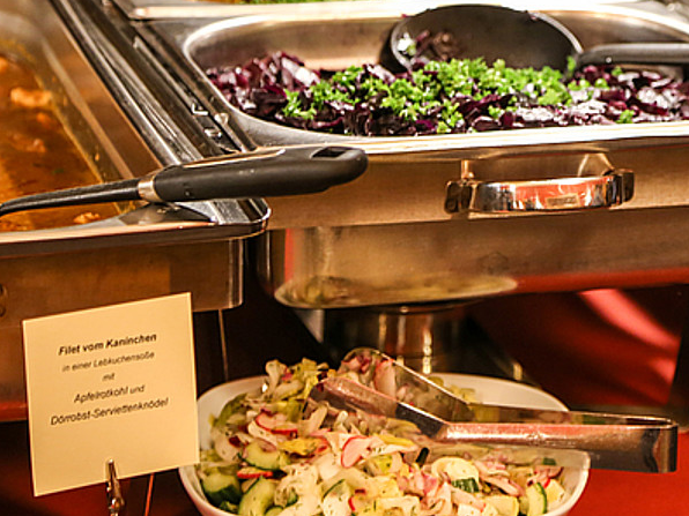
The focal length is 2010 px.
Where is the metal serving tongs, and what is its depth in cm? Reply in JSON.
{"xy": [498, 418], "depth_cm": 110.4}
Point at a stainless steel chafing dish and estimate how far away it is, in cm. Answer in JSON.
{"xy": [445, 178], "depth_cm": 111.5}
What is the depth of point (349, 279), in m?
1.124
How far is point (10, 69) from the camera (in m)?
1.467
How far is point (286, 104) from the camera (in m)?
1.243
